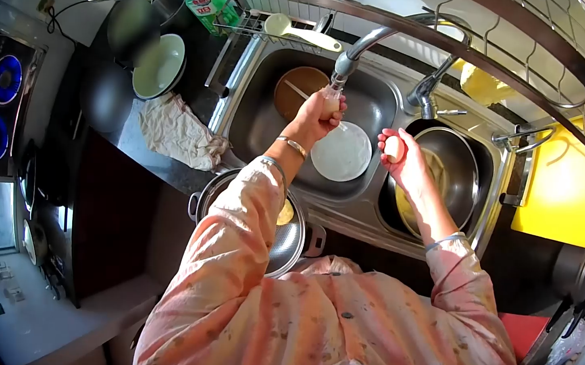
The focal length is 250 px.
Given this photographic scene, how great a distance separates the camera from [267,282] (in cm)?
35.5

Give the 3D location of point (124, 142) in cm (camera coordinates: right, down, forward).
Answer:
(-60.6, -12.5, 72.2)

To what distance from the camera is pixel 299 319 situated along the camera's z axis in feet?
0.789

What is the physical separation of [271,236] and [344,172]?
1.417 ft

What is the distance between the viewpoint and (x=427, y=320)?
249 mm

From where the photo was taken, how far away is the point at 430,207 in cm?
38.1

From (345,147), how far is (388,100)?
19.3 cm

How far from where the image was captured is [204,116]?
63.7cm

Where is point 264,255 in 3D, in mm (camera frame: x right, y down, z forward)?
(-40, 99, 325)

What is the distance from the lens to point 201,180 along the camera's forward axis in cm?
65.7

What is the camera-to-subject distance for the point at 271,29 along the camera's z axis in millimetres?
451

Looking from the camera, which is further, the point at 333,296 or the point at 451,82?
the point at 451,82

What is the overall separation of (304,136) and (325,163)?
30.8cm

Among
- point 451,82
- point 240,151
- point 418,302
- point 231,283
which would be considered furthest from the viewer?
point 240,151

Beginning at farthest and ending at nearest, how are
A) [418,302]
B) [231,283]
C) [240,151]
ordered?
[240,151]
[418,302]
[231,283]

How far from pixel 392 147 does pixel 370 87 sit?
1.008 ft

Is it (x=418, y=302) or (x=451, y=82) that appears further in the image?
(x=451, y=82)

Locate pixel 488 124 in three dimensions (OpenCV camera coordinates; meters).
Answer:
(0.521, -0.149, 0.492)

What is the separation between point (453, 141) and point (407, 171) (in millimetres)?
287

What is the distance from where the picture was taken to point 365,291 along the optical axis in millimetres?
321

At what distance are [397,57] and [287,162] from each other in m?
0.426

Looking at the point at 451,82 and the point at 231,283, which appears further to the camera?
the point at 451,82

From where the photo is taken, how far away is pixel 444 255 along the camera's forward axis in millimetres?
340
